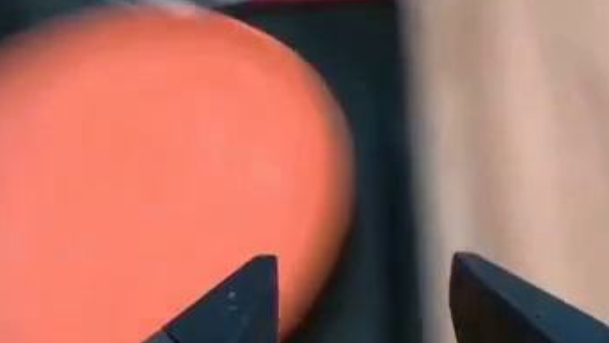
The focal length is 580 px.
How far left or right of the fingertips is the plate @ 79,192? Give it in cm.
Answer:
Measured left/right from the fingertips, the plate @ 79,192 sits 14 cm left.
Along the gripper's pointing direction, how far is the fingertip plane from the plate @ 79,192? Give it in cm.
Answer:
For the fingertips to be even with the plate @ 79,192, the arm must advance 20 cm.
